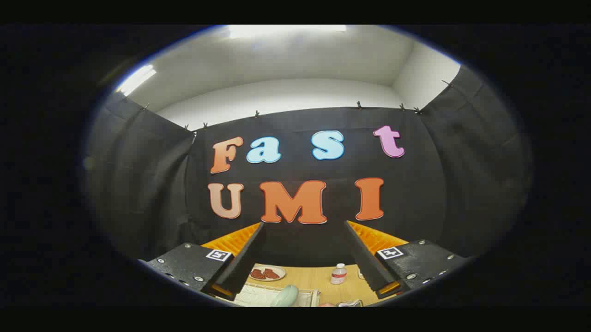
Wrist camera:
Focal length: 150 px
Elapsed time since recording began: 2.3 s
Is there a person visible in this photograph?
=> No, there is no person visible in the photograph.
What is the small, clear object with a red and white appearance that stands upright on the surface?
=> It appears to be a small bottle.
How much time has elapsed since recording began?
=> The elapsed time since recording began is 2.3 seconds.
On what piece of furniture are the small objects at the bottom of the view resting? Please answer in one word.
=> Table
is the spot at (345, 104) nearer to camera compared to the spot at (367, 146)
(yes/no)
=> No
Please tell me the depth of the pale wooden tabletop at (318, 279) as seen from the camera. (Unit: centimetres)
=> 54
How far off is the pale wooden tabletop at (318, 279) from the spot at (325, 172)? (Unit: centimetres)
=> 64
